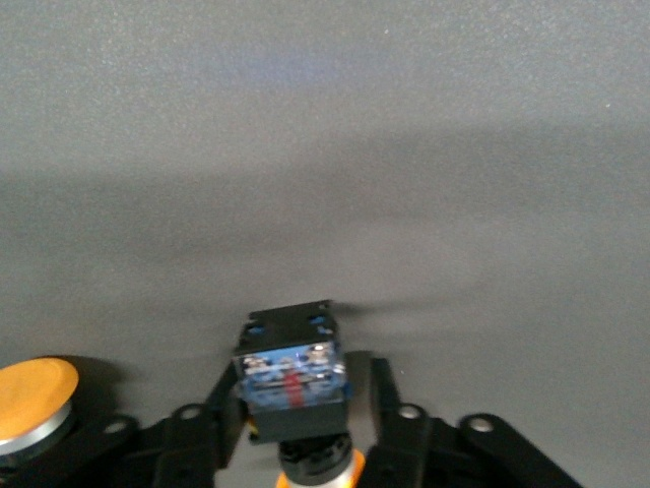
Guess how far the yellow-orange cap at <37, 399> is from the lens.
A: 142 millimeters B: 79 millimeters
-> A: 142 millimeters
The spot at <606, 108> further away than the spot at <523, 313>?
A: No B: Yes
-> A: No
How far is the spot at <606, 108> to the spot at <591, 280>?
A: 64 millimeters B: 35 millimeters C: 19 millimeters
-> A: 64 millimeters
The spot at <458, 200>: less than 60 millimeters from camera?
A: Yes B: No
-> B: No
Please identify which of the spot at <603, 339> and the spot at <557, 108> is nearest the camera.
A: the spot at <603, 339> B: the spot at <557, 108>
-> B: the spot at <557, 108>
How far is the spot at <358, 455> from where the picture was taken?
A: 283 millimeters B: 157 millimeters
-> B: 157 millimeters
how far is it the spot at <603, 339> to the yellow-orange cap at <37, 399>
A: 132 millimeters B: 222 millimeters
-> B: 222 millimeters
